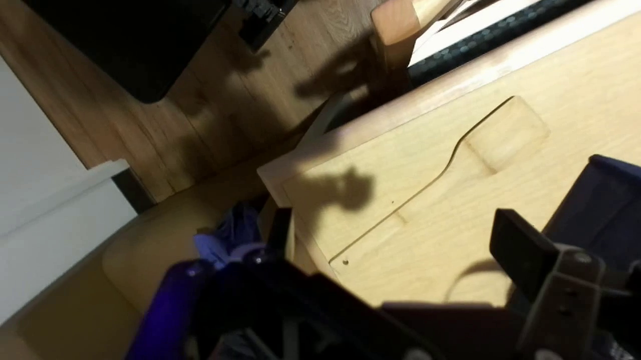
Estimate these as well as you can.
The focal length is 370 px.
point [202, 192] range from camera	41.5 in
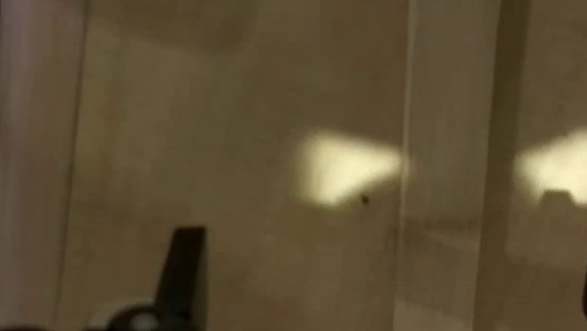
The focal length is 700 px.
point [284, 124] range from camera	7.5 in
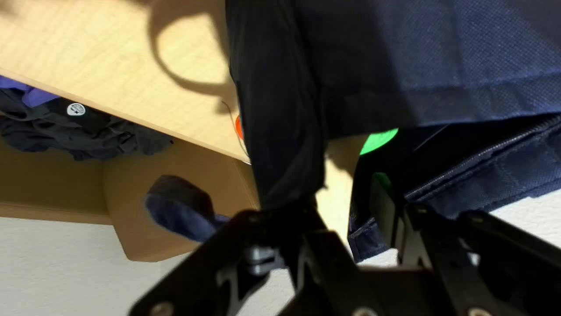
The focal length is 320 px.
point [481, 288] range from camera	3.0 in
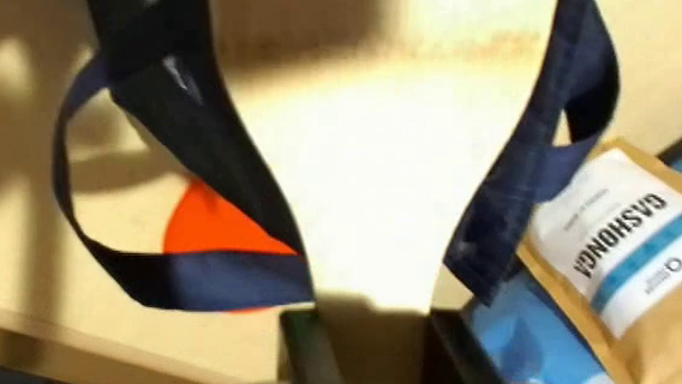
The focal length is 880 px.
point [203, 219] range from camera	23.7 in
